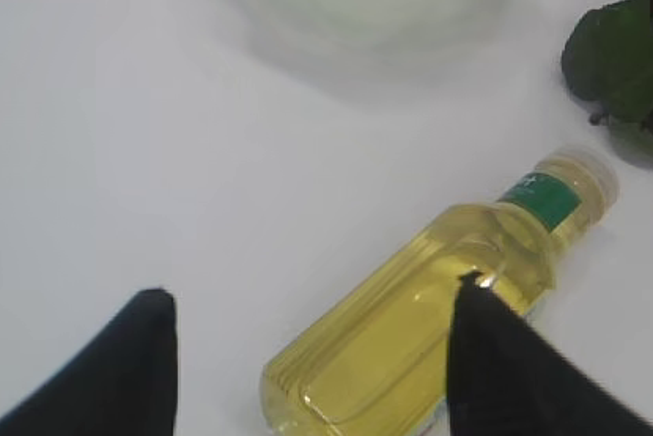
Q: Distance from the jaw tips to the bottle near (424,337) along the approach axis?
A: 17.4 cm
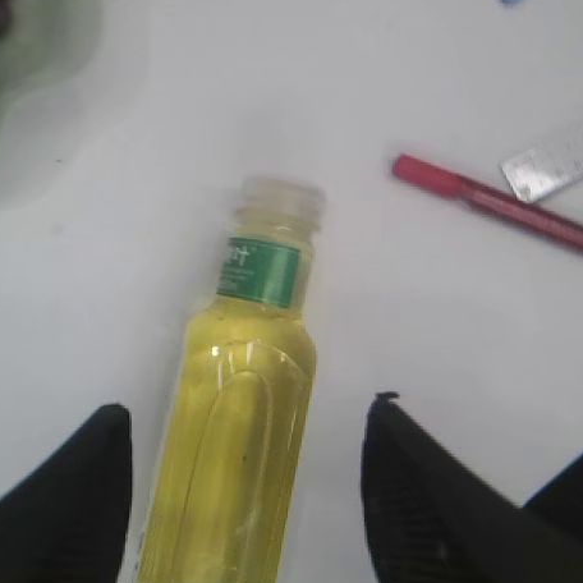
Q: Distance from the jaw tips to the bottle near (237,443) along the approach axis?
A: 12.4 cm
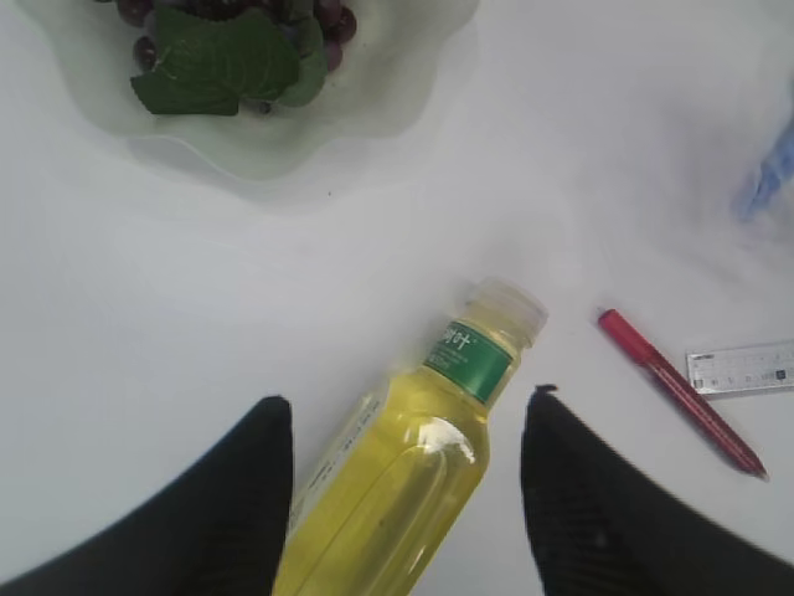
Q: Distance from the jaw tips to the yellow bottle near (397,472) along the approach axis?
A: 12.8 cm
